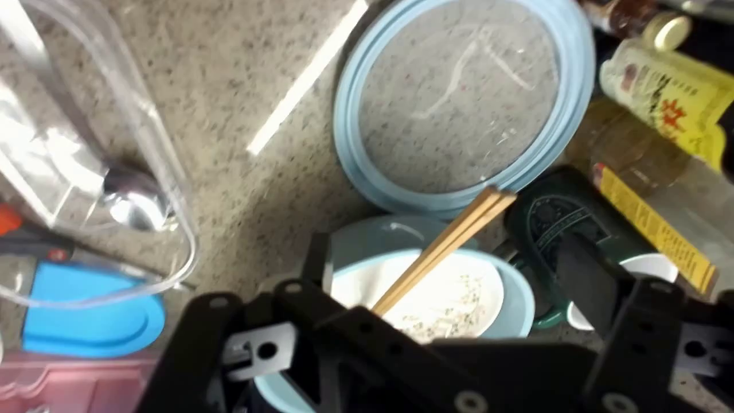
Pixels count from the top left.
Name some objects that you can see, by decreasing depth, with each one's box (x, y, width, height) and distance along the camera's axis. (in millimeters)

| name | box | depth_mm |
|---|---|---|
| pink plastic container | [0, 351, 158, 62] | 367 |
| light blue bowl | [255, 248, 280, 165] | 347 |
| dark green mug | [494, 166, 163, 163] | 338 |
| clear plastic container | [359, 0, 200, 194] | 303 |
| light blue bowl | [331, 215, 147, 57] | 295 |
| clear plastic container | [0, 0, 197, 307] | 282 |
| metal spoon | [0, 0, 173, 231] | 280 |
| round blue-rimmed lid | [334, 0, 261, 219] | 277 |
| clear bottle | [567, 98, 167, 199] | 253 |
| yellow label bottle | [594, 163, 123, 132] | 246 |
| yellow label bottle | [599, 40, 135, 140] | 225 |
| wooden chopsticks | [372, 187, 144, 130] | 194 |

